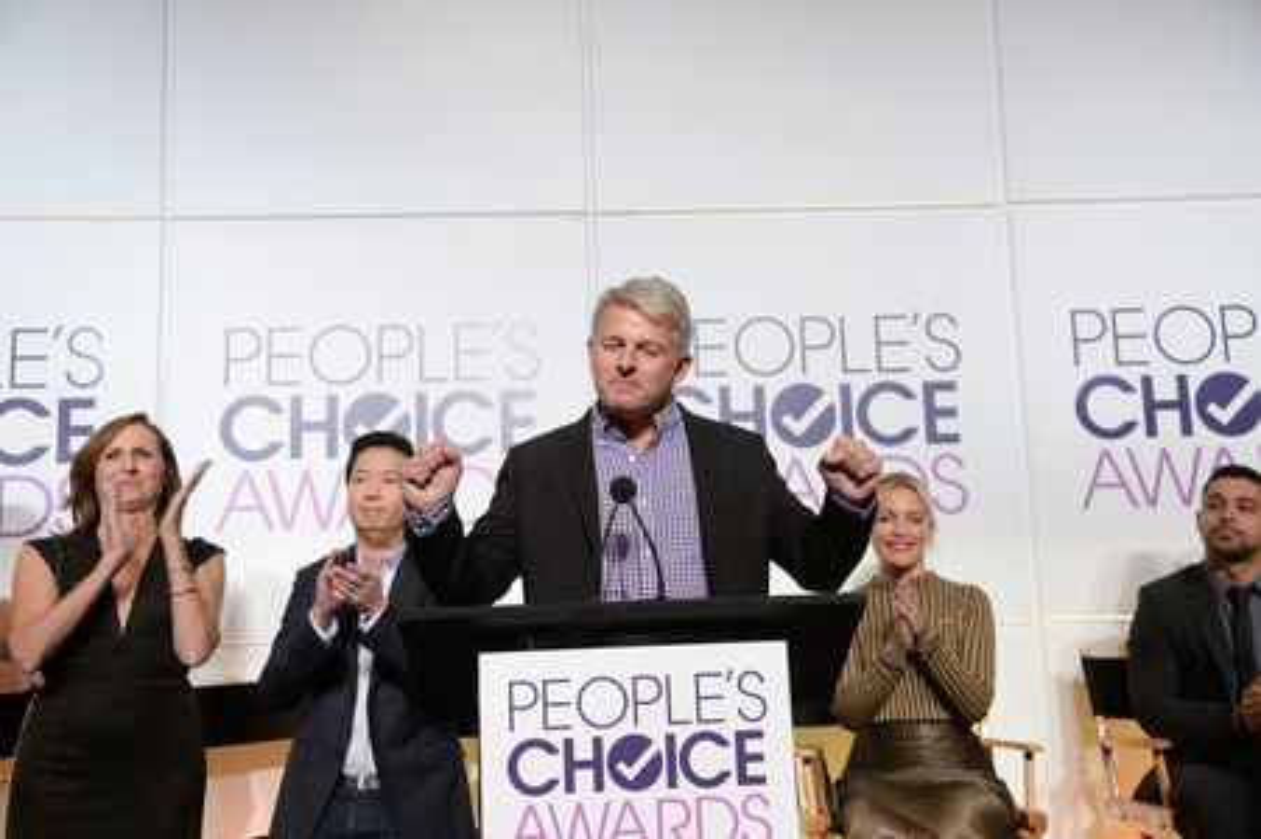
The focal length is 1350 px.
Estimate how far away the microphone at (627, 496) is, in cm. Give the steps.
Edge pixels: (617, 475), (659, 600)
Actual size across the view ≈ 20.6 cm
Apparent size = √((659 - 617)² + (600 - 475)²) = 132 px
Depth = focal length · actual size / apparent size = 1350 · 20.6 / 132 = 210.7 cm
